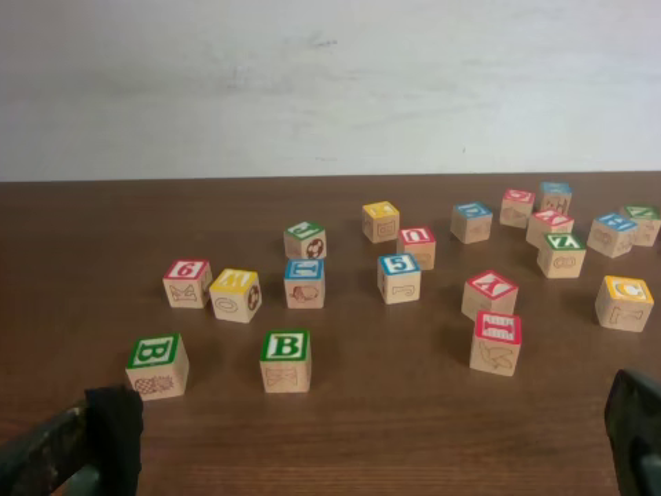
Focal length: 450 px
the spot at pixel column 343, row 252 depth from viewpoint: 453 mm
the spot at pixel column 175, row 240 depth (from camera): 494 mm
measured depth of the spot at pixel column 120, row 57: 558 mm
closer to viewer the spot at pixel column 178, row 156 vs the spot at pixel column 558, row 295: The spot at pixel column 558, row 295
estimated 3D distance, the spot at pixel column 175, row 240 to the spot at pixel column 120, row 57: 249 mm
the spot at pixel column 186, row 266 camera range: 390 mm
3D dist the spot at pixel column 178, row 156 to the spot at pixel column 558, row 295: 501 mm
